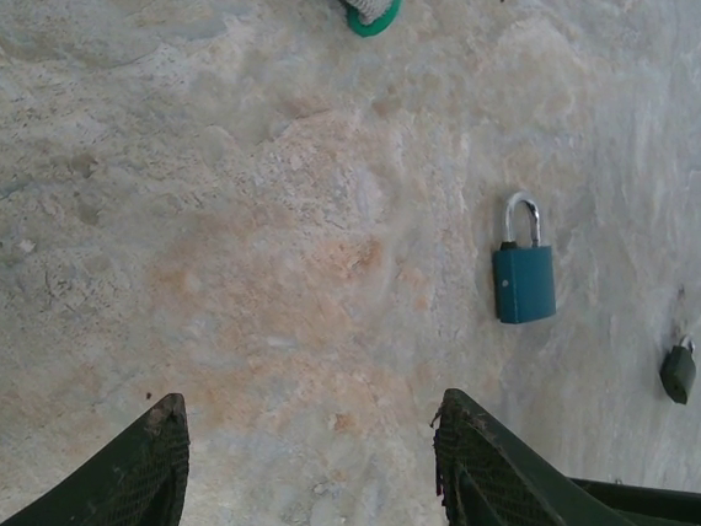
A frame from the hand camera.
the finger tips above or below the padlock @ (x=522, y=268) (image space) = Below.
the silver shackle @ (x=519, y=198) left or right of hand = Right.
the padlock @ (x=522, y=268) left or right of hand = Right.
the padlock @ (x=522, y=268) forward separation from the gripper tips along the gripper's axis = 12.5 cm.
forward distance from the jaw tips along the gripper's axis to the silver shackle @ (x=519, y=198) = 15.4 cm.
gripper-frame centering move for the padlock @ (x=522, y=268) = 9.8 cm to the right / 3.5 cm down.
